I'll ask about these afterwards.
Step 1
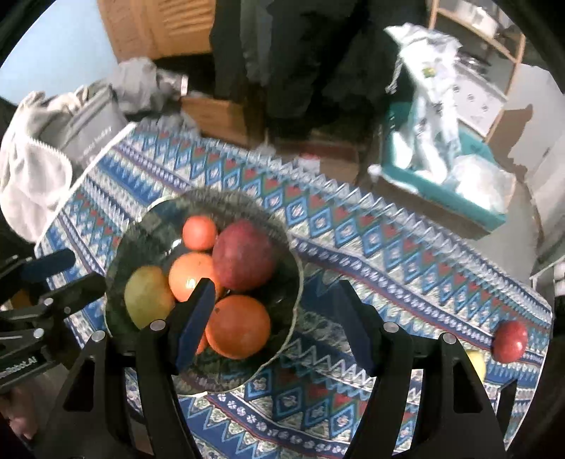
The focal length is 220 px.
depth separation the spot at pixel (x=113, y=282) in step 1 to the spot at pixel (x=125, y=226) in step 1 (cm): 8.3
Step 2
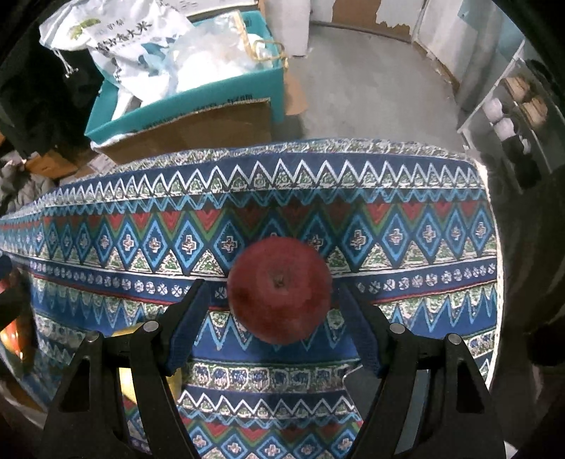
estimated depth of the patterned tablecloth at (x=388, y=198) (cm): 16.9
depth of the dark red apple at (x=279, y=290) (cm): 11.4
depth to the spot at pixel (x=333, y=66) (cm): 73.3
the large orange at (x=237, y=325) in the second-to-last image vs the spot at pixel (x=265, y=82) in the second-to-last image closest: large orange at (x=237, y=325) in the second-to-last image
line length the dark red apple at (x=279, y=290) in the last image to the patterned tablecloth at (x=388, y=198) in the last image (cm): 12.6
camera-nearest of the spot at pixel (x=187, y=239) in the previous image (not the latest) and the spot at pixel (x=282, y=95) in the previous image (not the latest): spot at pixel (x=187, y=239) in the previous image (not the latest)
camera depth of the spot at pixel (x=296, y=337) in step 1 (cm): 20.8
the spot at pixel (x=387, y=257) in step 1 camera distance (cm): 23.9
